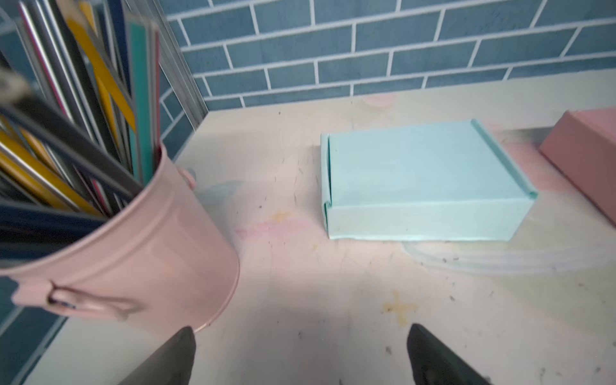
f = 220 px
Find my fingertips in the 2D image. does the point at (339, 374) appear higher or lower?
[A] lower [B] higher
[A] lower
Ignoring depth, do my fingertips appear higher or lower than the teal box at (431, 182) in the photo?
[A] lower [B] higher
[A] lower
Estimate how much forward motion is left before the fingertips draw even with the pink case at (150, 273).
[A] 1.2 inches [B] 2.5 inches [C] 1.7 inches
[A] 1.2 inches
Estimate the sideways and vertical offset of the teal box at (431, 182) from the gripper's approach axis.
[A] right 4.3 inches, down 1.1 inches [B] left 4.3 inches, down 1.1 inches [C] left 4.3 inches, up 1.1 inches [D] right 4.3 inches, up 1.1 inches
[D] right 4.3 inches, up 1.1 inches
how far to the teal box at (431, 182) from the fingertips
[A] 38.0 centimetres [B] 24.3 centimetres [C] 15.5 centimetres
[C] 15.5 centimetres
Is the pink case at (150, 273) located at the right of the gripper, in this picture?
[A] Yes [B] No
[B] No
